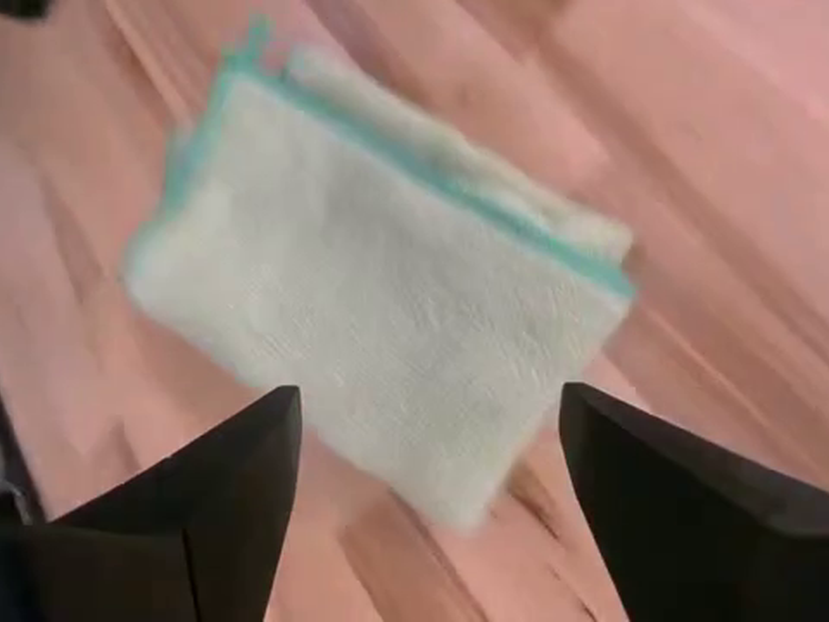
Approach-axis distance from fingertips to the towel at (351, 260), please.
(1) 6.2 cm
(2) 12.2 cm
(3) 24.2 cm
2
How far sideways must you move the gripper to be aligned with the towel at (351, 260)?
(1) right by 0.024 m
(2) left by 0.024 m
2
